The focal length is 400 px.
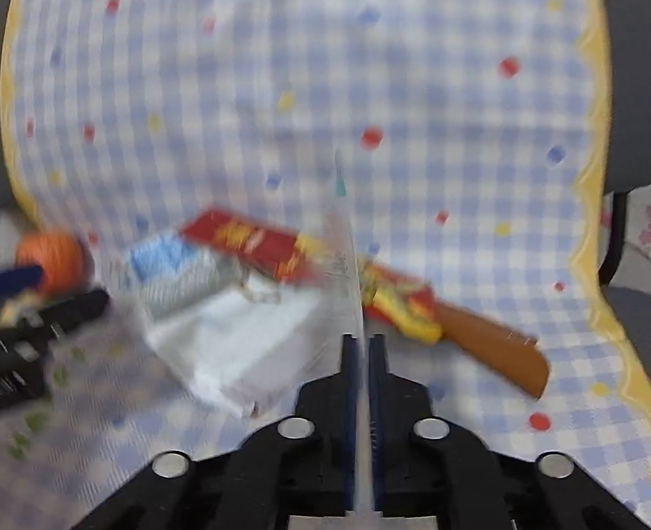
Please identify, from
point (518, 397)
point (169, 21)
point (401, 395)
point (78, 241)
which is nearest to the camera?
point (401, 395)

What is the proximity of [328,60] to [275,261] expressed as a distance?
158mm

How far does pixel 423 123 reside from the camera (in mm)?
297

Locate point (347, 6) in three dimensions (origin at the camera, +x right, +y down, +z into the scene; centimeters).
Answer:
(1.3, -19.9, 26.4)

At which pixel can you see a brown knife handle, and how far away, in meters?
(493,350), 0.251 meters

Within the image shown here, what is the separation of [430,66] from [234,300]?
0.245 metres

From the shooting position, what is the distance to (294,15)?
0.269m

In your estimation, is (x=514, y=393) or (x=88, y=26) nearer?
(x=514, y=393)

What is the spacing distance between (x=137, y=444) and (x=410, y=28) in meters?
0.343

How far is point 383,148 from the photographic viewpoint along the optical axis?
12.19 inches

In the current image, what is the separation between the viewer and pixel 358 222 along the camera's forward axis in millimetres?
345

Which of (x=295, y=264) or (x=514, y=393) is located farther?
(x=295, y=264)

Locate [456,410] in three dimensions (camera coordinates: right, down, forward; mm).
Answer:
(79, 90, 226)

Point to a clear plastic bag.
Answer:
(347, 255)

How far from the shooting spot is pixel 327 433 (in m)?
0.082

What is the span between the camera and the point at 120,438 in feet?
0.666

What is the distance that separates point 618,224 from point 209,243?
1.238 feet

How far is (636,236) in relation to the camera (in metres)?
0.431

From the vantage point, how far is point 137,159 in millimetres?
310
